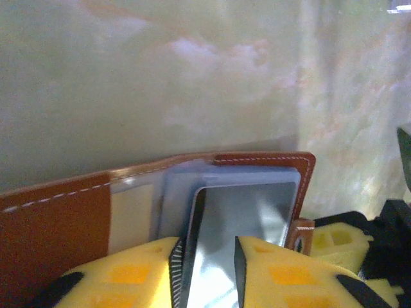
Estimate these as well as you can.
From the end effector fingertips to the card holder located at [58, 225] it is 0.051 m.
